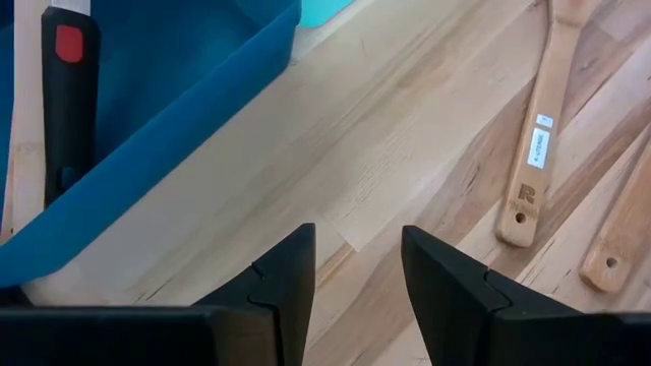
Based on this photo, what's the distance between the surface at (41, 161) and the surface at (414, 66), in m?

0.256 metres

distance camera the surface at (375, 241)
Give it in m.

0.225 metres

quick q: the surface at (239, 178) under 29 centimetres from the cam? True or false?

true

